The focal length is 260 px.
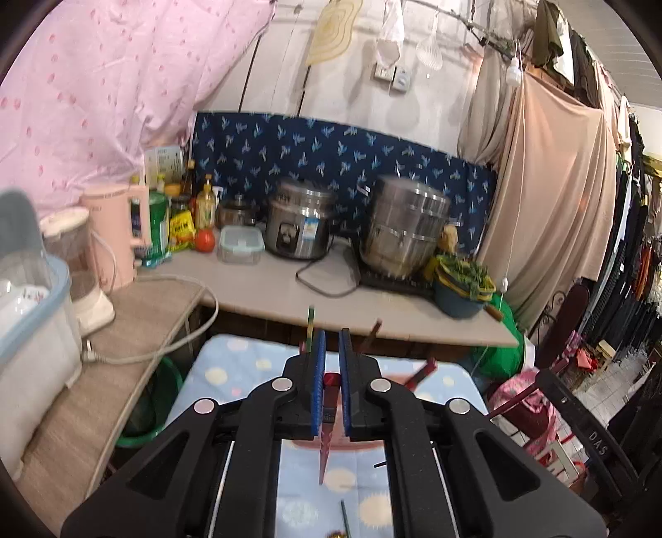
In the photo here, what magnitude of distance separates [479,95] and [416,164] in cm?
55.8

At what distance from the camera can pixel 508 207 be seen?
942 millimetres

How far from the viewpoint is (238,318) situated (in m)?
0.677

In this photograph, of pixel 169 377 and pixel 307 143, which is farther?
pixel 307 143

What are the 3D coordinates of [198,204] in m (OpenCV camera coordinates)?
(-0.517, -0.249, 0.870)

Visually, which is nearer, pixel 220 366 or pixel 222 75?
pixel 220 366

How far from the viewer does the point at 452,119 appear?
102.4 cm

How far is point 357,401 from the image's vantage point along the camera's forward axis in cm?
7.2

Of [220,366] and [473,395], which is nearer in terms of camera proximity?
[220,366]

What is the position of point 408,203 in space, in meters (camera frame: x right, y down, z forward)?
(0.236, -0.199, 0.742)

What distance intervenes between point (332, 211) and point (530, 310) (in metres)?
1.217

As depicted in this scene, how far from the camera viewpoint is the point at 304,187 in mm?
820

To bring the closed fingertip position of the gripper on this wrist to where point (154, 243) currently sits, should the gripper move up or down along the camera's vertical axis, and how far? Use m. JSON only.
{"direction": "up", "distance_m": 0.108}

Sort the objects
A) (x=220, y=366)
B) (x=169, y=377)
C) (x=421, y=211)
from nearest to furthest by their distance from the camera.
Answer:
(x=220, y=366), (x=169, y=377), (x=421, y=211)

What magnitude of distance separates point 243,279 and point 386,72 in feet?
3.537

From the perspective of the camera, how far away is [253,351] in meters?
0.537

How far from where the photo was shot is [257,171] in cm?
104.0

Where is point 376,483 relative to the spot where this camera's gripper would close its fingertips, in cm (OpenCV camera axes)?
(7.3, 31.9, 17.2)

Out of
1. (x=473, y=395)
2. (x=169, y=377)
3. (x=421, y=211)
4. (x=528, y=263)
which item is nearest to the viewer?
(x=473, y=395)

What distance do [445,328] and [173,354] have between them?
33.55 inches

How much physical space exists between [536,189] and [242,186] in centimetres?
139.8

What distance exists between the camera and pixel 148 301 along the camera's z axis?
478mm

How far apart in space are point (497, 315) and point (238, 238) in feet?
3.355

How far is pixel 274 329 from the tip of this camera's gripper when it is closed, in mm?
599

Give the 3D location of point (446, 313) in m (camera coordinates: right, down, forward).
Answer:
(0.397, 0.155, 0.813)

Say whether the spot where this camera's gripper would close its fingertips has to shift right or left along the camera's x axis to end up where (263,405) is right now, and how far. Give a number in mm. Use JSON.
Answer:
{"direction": "left", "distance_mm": 20}

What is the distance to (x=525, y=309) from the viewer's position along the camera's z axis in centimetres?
112.9
